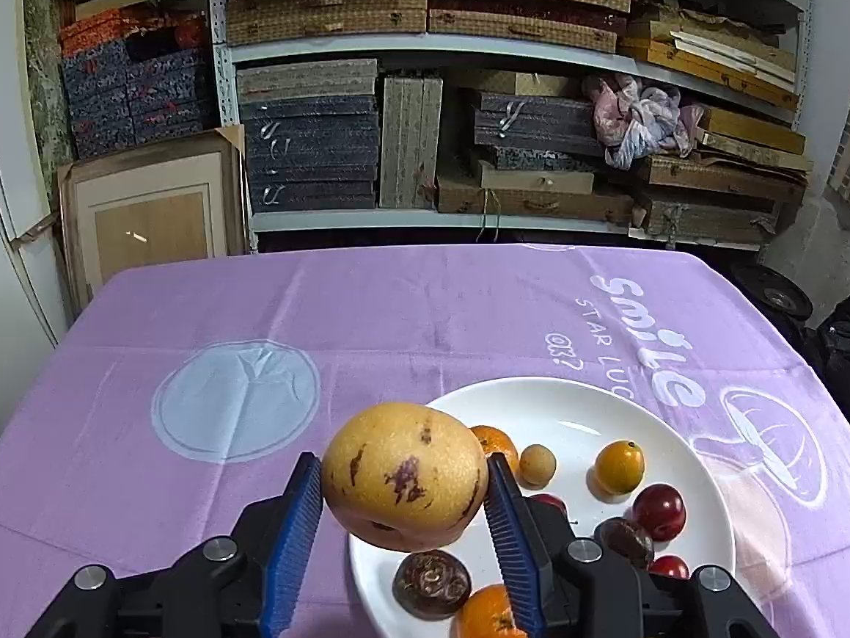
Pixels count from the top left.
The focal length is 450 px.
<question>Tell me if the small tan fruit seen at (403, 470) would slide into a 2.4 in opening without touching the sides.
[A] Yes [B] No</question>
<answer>[A]</answer>
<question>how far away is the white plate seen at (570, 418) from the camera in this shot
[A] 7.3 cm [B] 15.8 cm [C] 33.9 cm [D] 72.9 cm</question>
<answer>[C]</answer>
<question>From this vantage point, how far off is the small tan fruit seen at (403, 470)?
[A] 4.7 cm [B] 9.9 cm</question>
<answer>[B]</answer>
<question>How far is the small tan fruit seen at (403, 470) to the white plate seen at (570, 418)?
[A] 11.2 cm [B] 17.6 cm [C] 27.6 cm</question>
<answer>[C]</answer>
